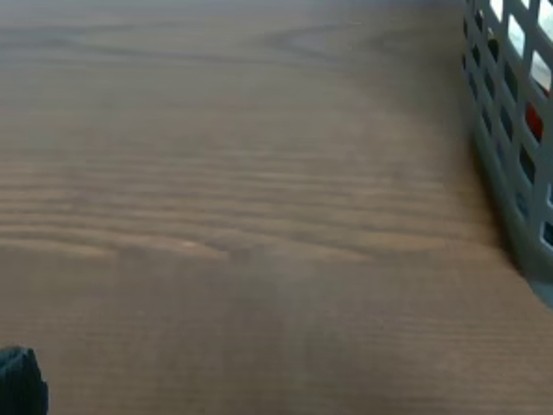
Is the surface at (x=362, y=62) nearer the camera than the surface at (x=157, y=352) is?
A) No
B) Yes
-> A
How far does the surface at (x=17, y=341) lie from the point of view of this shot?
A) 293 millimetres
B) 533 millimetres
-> A
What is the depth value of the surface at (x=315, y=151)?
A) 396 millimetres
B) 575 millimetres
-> A
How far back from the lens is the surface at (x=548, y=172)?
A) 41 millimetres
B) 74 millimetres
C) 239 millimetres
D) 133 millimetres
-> C
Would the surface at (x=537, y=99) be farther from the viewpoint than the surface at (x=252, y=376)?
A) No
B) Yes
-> A
